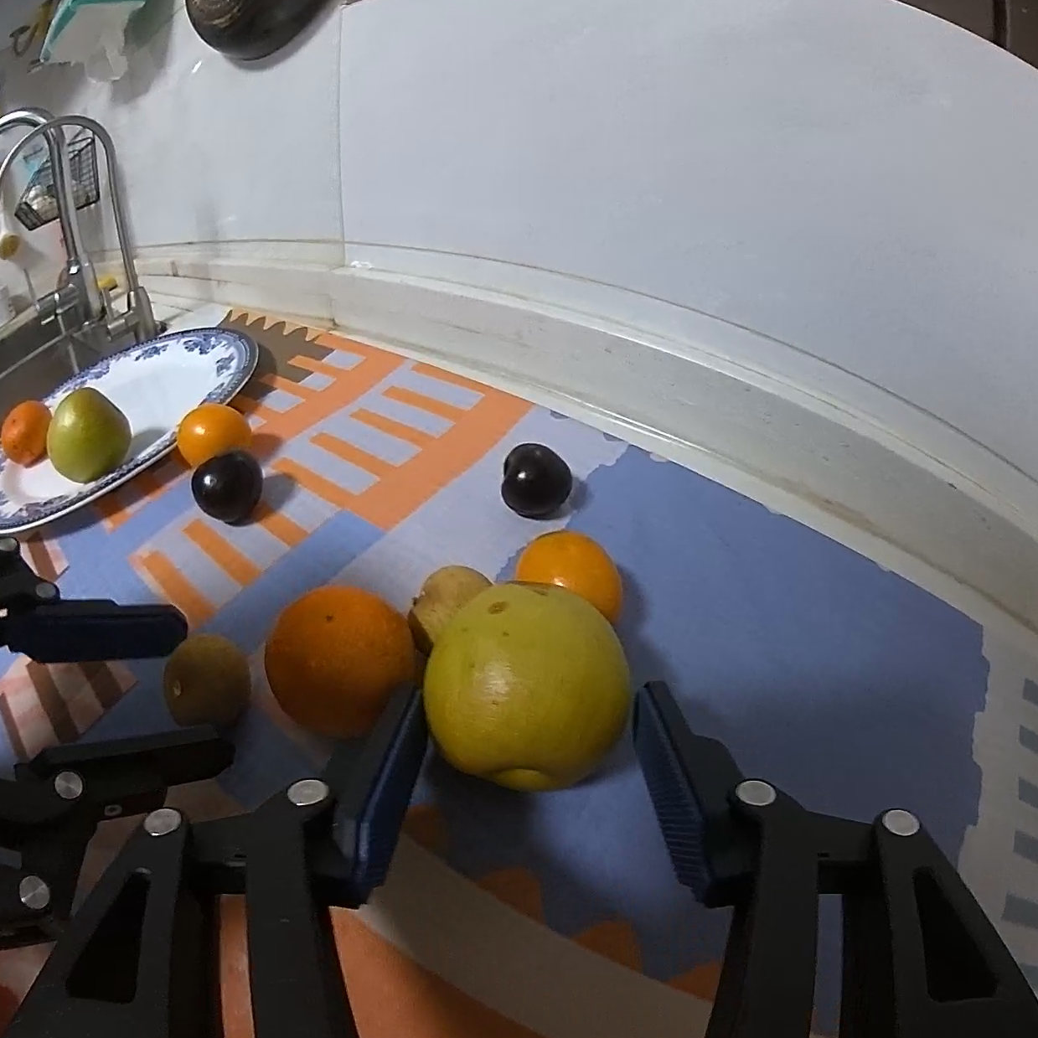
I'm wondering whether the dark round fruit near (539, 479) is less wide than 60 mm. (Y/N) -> Y
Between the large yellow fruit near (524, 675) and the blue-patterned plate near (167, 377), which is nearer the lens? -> the large yellow fruit
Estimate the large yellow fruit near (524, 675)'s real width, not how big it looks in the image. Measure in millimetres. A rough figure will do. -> 45 mm
